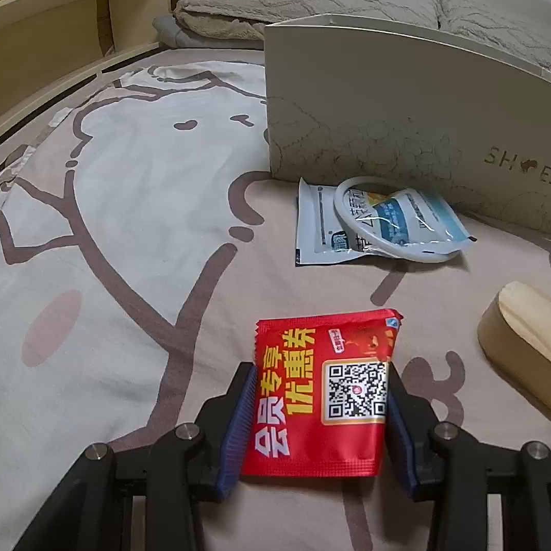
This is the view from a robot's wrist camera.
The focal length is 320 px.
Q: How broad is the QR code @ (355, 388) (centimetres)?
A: About 2.1 cm, judging by the image.
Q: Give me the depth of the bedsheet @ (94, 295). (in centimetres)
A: Its depth is about 13.6 cm.
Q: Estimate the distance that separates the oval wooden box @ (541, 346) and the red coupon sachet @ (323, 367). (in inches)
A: About 3.7 in, straight-line.
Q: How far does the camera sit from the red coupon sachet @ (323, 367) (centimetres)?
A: It's 10.6 cm away.
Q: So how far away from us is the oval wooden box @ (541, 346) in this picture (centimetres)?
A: The oval wooden box @ (541, 346) sits about 10.7 cm away.
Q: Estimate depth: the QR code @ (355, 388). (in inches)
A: Roughly 3.9 in from the viewpoint.
